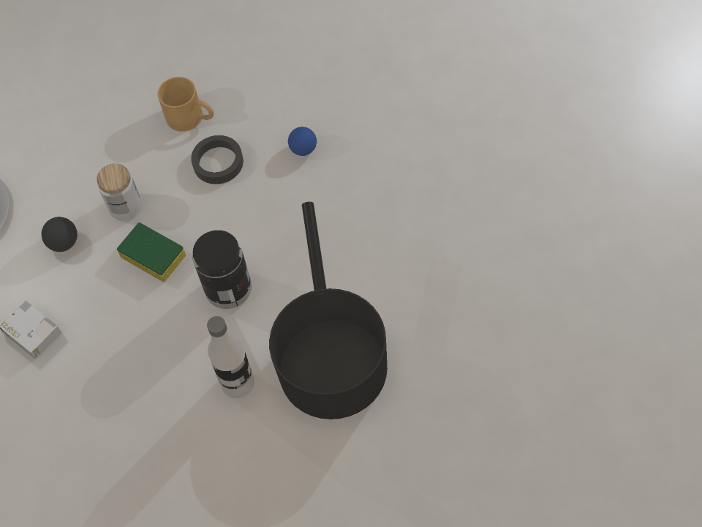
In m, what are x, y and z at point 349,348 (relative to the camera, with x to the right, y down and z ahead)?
(-0.002, 0.153, 2.177)

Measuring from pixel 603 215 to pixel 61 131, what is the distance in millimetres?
1093

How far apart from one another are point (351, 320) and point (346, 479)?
296mm

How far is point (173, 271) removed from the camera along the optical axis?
2286 mm

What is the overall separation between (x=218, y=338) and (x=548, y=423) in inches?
23.04

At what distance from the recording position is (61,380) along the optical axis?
2190 mm

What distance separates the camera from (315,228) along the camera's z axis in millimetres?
2155

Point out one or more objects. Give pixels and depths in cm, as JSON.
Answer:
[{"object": "ball", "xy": [59, 234], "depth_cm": 227.3}]

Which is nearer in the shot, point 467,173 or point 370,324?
point 370,324

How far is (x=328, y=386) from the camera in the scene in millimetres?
2144

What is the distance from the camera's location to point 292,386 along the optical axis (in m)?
2.031

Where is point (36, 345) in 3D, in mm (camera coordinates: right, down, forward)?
(-569, 147, 2197)

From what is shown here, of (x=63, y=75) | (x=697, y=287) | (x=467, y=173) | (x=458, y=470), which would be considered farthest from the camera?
(x=63, y=75)

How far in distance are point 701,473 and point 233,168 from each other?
103.0 cm

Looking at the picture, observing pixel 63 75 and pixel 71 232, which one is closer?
pixel 71 232

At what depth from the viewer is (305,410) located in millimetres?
2115

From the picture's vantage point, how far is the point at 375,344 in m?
2.178

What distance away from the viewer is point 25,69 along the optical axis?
8.380 feet
